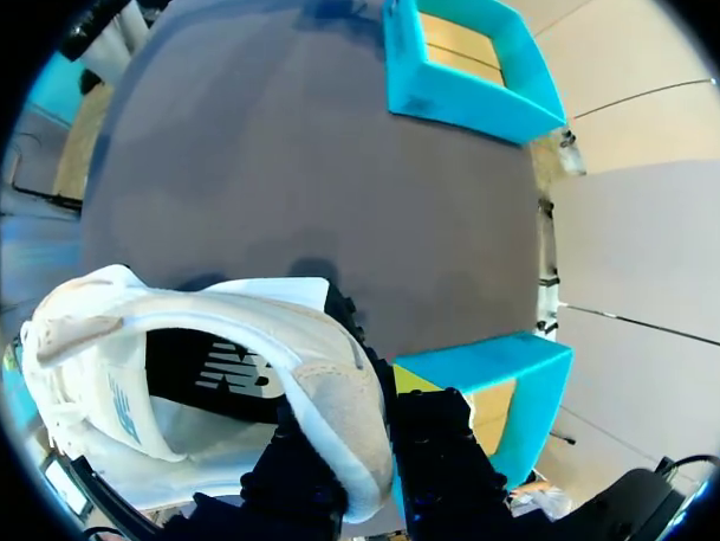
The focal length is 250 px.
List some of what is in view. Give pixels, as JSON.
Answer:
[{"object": "black insole", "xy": [192, 379]}]

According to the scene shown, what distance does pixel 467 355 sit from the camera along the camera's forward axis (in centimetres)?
36.3

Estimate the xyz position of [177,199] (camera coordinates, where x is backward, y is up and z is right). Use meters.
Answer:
(-0.305, 0.112, -0.290)

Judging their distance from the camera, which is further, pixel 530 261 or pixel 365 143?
pixel 530 261

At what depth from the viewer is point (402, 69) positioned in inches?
10.93

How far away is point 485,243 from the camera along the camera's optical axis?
40.2 centimetres

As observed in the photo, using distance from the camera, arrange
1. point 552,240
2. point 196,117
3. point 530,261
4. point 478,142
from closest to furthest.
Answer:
point 196,117 < point 478,142 < point 530,261 < point 552,240

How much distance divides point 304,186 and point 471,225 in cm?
28.0

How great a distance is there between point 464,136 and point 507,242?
21.5cm

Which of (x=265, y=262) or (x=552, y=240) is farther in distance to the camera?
(x=552, y=240)

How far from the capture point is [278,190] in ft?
1.101

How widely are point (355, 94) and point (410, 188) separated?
0.628 feet

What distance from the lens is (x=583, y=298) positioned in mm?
1068

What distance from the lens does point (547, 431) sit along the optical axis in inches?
12.36

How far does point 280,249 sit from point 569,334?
1.792 m

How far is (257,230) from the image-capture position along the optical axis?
335 mm

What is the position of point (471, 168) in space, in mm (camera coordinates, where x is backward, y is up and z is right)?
(-387, 183, 196)

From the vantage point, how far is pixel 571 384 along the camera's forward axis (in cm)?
111.5
